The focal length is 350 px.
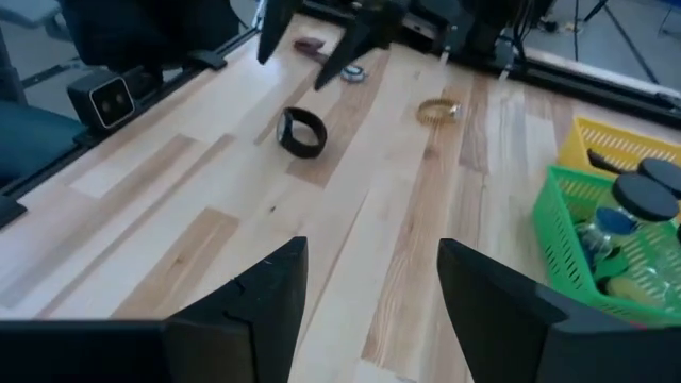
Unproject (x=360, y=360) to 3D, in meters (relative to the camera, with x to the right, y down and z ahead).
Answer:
(0.015, 0.123, 0.254)

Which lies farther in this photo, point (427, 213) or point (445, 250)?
point (427, 213)

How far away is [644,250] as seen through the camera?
31.3 cm

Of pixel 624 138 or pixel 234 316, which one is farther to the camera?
pixel 624 138

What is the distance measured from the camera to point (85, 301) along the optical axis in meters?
0.25

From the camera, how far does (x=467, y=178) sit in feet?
1.35

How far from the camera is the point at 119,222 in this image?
298 millimetres

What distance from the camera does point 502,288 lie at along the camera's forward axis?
72 mm

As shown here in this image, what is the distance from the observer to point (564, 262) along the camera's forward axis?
0.30 metres

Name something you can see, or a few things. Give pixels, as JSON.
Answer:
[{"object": "gold bracelet", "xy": [436, 110]}, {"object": "black wristwatch", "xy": [301, 134]}]

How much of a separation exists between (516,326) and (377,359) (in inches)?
8.40

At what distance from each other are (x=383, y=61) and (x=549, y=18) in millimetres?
3948

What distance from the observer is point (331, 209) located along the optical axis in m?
0.35

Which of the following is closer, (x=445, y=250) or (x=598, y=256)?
(x=445, y=250)

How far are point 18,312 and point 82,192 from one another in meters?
0.11

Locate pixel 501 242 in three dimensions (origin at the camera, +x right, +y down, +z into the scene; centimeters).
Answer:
(16.4, 5.0, 35.2)

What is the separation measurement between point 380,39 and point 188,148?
230mm

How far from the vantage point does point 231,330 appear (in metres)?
0.05
